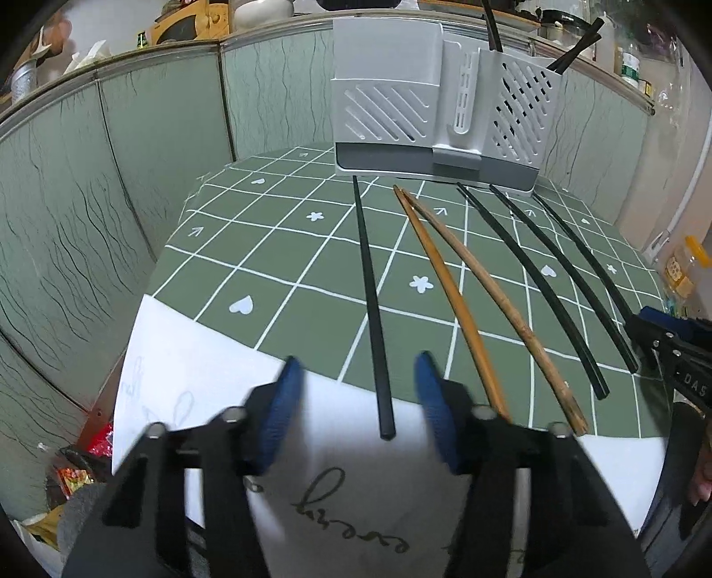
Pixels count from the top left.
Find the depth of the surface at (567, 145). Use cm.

It's about 49.3 centimeters away.

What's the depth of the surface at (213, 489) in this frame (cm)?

I'd estimate 4.6 centimeters.

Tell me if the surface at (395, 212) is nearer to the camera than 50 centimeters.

yep

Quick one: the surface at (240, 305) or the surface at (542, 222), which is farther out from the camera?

The surface at (542, 222) is the farther one.

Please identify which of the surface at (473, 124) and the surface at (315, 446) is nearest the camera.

The surface at (315, 446).

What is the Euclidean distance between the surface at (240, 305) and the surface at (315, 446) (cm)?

About 9.4 centimeters, straight-line.

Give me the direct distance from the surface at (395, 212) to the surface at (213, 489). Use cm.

It comes to 22.4 centimeters.

